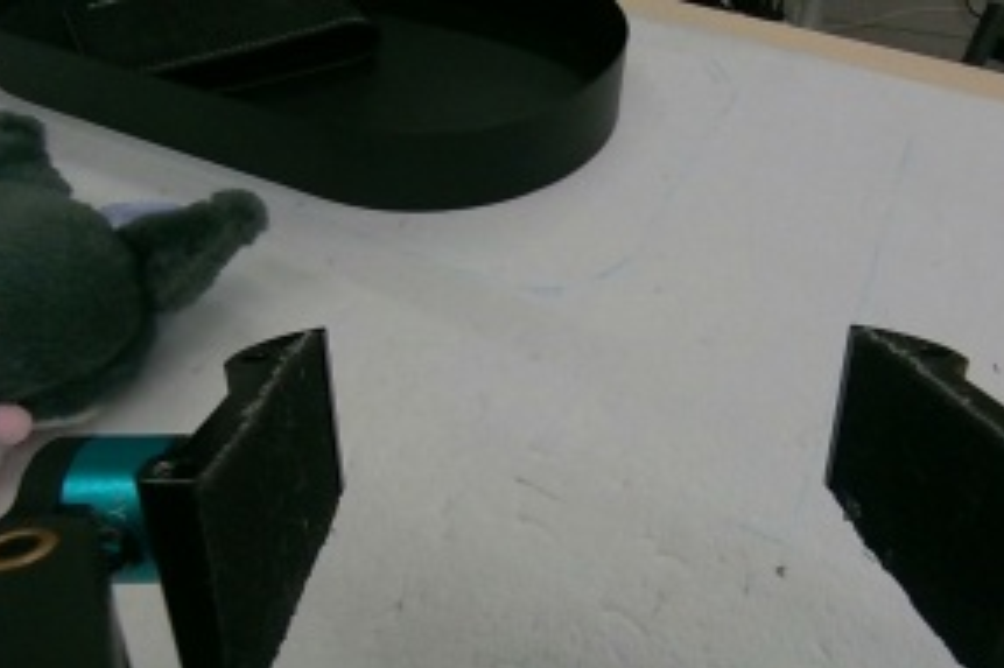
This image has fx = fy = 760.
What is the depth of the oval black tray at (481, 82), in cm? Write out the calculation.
Actual size ≈ 21.9 cm
Edge pixels: (50, 104), (617, 104)
Size in pixels = 617 - 50 = 567 px
Depth = focal length · actual size / size in pixels = 760 · 21.9 / 567 = 29.4 cm
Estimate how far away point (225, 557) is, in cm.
7.6
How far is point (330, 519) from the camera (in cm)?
11.0
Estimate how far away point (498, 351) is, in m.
0.22
